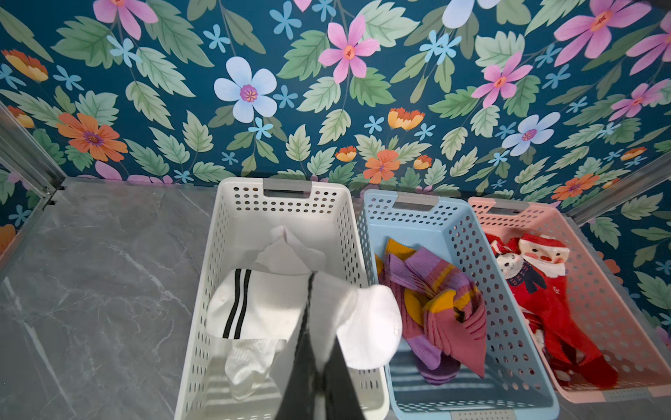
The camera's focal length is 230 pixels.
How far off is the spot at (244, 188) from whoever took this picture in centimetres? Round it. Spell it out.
thirty-seven centimetres
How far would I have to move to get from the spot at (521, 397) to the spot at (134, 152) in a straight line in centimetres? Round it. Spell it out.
sixty-seven centimetres
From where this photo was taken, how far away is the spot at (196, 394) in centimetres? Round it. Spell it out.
twenty-five centimetres
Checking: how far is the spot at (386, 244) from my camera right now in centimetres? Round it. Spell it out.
forty-five centimetres
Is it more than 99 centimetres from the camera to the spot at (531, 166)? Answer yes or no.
no
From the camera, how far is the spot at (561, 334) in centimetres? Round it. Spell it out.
thirty-five centimetres
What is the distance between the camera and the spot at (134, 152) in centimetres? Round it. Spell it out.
forty centimetres
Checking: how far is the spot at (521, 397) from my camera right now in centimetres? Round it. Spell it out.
thirty-one centimetres
